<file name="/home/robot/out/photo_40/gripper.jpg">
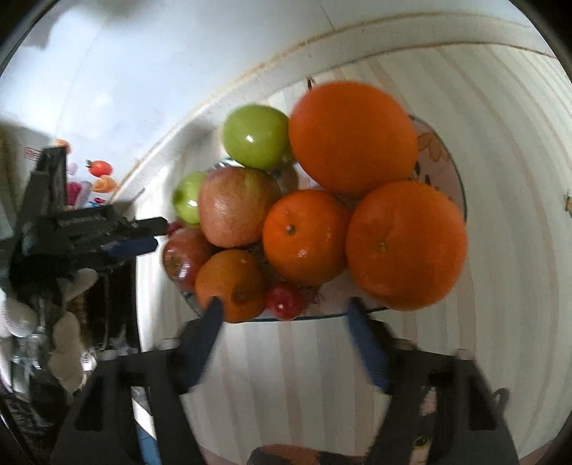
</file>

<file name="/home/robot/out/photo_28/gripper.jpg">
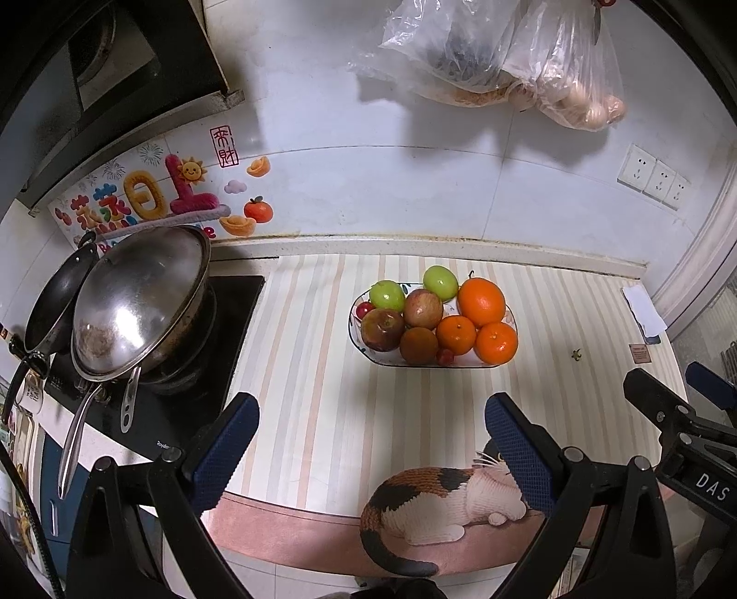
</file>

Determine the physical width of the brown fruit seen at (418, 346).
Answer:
5.4 centimetres or so.
